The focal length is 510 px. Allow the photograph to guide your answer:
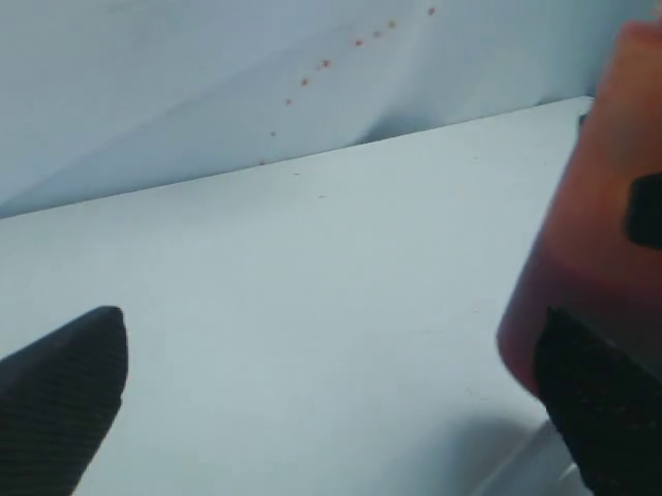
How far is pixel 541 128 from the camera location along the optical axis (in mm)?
666

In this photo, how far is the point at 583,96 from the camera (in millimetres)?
799

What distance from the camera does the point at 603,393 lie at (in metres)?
0.086

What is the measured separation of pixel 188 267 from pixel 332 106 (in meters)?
0.262

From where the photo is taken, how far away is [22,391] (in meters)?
0.074

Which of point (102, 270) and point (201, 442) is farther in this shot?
point (102, 270)

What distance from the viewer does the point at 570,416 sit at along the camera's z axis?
9.4 centimetres

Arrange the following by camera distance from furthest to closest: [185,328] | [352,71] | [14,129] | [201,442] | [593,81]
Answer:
[593,81] → [352,71] → [14,129] → [185,328] → [201,442]

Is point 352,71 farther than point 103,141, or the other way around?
point 352,71

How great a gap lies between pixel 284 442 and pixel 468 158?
1.345 feet

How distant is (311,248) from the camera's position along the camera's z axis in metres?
0.390

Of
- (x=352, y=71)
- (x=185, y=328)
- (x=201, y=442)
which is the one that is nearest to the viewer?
(x=201, y=442)

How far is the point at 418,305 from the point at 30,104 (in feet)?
1.030

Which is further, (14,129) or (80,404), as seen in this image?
(14,129)

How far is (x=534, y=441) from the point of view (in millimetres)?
250

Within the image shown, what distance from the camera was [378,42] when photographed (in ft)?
1.757

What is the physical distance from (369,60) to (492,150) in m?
0.179

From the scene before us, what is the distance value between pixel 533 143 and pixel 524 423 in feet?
1.435

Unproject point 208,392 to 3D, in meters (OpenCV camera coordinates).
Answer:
(-0.062, 0.086, 0.264)

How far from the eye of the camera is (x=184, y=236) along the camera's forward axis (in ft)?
1.285

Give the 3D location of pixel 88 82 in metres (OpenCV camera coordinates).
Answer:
(-0.183, -0.109, 0.391)

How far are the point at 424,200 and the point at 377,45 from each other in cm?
18.2

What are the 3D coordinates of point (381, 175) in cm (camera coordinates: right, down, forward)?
(5.3, -5.1, 51.6)
